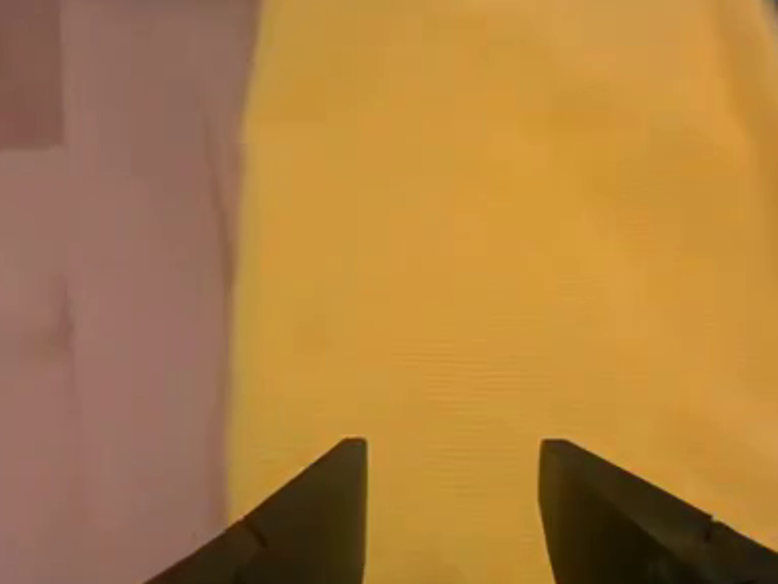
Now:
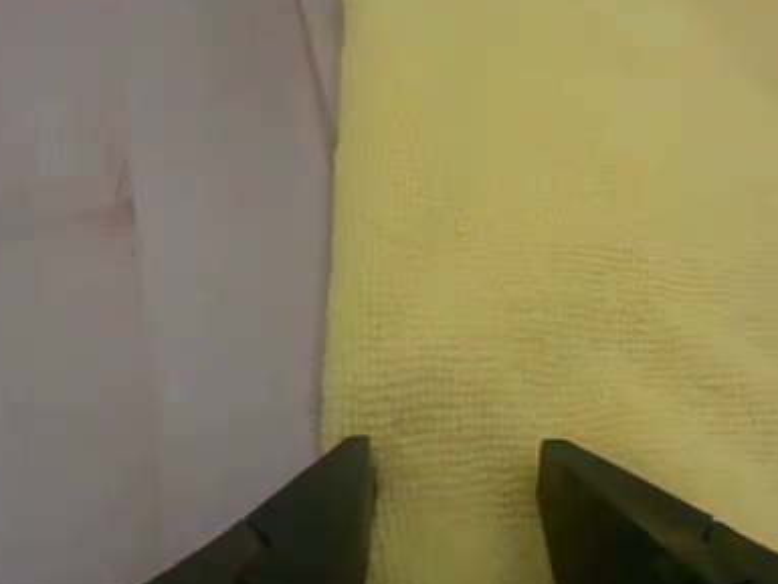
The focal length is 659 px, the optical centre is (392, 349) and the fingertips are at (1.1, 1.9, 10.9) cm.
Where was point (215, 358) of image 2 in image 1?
[132, 449]
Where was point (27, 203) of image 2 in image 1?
out of view
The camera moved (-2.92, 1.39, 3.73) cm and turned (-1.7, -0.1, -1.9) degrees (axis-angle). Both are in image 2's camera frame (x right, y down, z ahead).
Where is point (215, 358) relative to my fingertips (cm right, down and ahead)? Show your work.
Match in image 1: (132, 449)
Lens distortion: small
Corrected for the turn = (132, 449) rotated by (1.7, 0.1, 1.9) degrees = (131, 420)
Disparity in x = 131 - 215 = -84 px
Pixels from centre = 131 - 392 = -261 px
Depth = (focal length * move right - pixels from centre * move ahead) / disparity = (659 * (-2.92) - (-261) * 3.73) / (-84) = (-1924.28 - (-973.53)) / (-84) = -950.75 / (-84) = 11.3 cm
Right of the camera = (x - centre x) * depth / focal length = (215 - 392) * 11.3 / 659 = -3.0 cm
Down from the camera = (y - centre y) * depth / focal length = (358 - 349) * 11.3 / 659 = 0.2 cm
From the fingertips = (right, down, depth) - fingertips = (-3.0, 0.2, 11.3) - (1.1, 1.9, 10.9) = (-4.1, -1.7, 0.4) cm
If I closed now, would that point be between the fingertips? maybe
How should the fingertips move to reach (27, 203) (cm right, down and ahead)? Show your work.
Match in image 1: out of view, so can't triangulate
Depth by eye ≈ 11.7 cm
Right of the camera = (x - centre x) * depth / focal length = (27 - 392) * 11.7 / 659 = -6.5 cm
Down from the camera = (y - centre y) * depth / focal length = (203 - 349) * 11.7 / 659 = -2.6 cm
From the fingertips = (right, down, depth) - fingertips = (-6.5, -2.6, 11.7) - (1.1, 1.9, 10.9) = (-7.6, -4.5, 0.8) cm
If I closed now, would that point be between the fingertips? no
